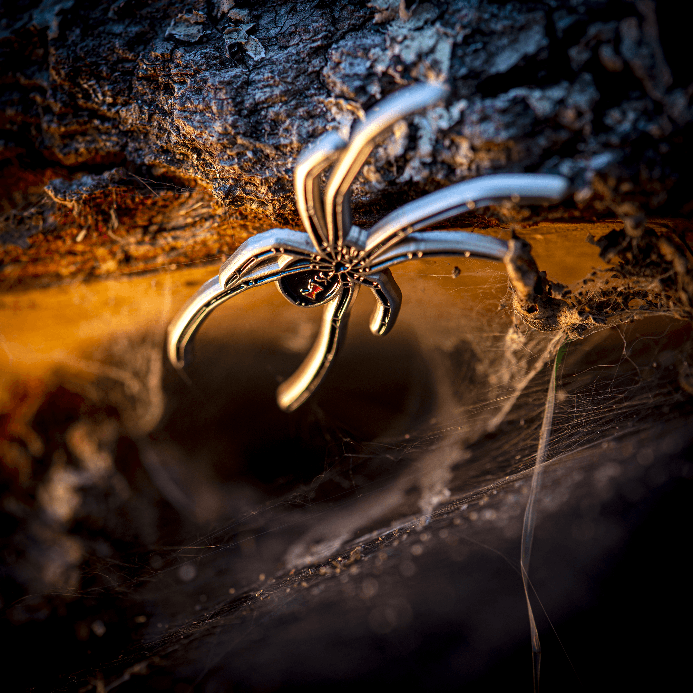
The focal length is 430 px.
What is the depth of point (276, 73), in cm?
5.1
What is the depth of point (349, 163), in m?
0.042
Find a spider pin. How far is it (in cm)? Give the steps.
Pixel: (353, 246)
Edges: (170, 358), (550, 175)
Size in pixels = sqrt((550 - 170)^2 + (358 - 175)^2) = 422 px
True size: about 4.8 cm
Depth = focal length * true size / size in pixels = 430 * 4.8 / 422 = 4.9 cm
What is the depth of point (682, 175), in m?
0.043
